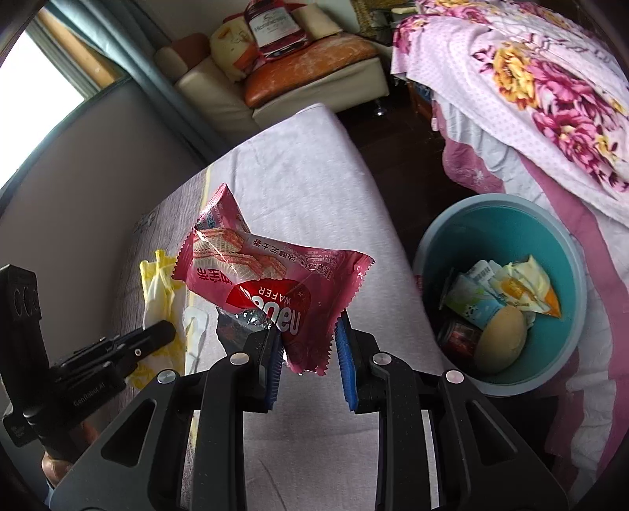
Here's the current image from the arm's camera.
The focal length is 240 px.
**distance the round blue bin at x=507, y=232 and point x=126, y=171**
104 centimetres

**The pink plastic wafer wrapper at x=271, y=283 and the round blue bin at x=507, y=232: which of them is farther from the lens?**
the round blue bin

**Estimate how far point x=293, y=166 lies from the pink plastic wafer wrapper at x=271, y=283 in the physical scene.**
26 centimetres

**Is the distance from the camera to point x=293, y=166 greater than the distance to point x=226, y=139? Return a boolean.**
false

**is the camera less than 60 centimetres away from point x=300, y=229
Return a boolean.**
true

